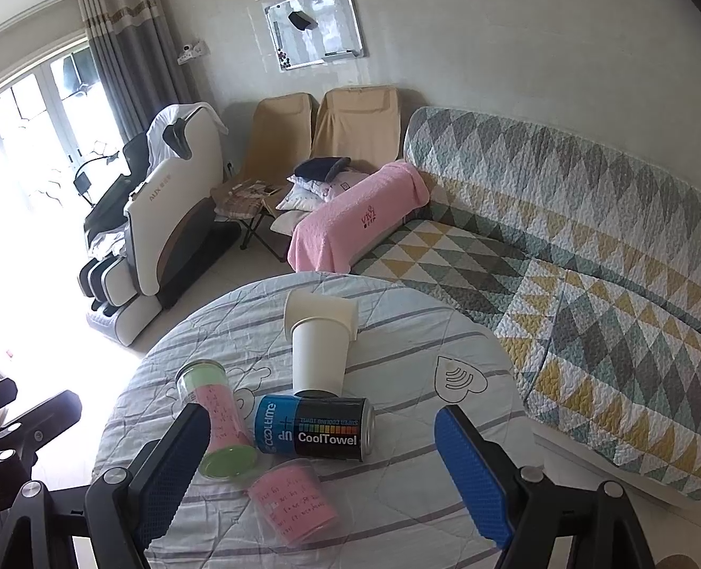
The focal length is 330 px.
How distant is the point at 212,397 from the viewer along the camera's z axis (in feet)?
1.024

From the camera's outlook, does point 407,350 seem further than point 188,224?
No

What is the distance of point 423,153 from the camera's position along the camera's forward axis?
4.000 feet

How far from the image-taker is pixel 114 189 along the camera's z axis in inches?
65.69

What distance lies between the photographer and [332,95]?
4.909 feet

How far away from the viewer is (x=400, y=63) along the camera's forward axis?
121.6 cm

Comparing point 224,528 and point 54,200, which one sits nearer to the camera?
point 224,528

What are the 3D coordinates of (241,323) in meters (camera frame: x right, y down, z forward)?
(-0.166, 0.058, 0.479)

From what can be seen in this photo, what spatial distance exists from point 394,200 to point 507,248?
0.454m

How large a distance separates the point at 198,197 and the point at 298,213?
0.732 m

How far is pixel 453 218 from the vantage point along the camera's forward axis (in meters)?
1.249

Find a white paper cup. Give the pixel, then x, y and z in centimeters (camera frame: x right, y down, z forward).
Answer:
(319, 354), at (-3.3, 7.5, 34.7)

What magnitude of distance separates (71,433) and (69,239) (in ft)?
5.341

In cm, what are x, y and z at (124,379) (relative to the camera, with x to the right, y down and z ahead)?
(-114.7, 45.9, 132.6)

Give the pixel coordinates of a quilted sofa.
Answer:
(591,251)

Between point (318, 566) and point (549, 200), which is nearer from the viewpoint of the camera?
point (318, 566)

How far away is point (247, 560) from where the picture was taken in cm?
21.8

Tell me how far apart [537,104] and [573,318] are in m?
0.807

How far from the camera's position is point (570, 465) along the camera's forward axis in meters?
0.772
